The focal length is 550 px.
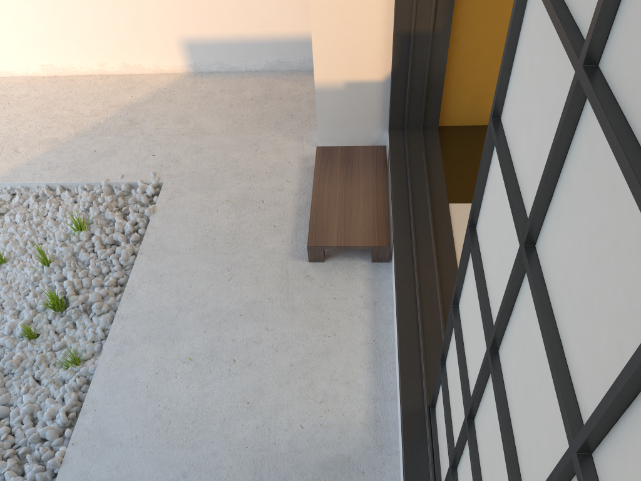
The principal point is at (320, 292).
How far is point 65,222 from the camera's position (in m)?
2.52

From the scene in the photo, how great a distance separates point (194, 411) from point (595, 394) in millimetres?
1625

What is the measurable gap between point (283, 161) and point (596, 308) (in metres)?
2.47

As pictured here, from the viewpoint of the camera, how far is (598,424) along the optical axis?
52 centimetres

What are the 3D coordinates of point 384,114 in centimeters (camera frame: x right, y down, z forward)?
(32, -89, 276)

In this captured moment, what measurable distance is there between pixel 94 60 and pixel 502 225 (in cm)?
337

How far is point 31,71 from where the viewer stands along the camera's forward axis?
3.57 metres

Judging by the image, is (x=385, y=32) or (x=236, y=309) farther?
(x=385, y=32)

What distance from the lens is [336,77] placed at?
2.62m

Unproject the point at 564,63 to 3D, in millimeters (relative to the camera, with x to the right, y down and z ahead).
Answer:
(290, -272, 657)

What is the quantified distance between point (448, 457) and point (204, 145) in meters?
2.23

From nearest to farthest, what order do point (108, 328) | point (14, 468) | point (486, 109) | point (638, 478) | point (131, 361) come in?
point (638, 478) < point (14, 468) < point (131, 361) < point (108, 328) < point (486, 109)

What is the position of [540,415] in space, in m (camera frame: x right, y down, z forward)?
(0.29, 0.16, 0.73)

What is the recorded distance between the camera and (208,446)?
1890 millimetres

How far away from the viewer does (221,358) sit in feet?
6.94

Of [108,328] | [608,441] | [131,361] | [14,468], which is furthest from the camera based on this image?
[108,328]

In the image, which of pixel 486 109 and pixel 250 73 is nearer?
pixel 486 109

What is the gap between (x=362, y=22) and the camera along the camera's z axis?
241 centimetres

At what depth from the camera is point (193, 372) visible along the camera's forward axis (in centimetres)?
208

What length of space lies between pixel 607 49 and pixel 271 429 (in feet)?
5.29

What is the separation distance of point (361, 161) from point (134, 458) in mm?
1671

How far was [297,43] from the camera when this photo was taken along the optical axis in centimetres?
334

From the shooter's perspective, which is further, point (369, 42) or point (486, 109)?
point (486, 109)
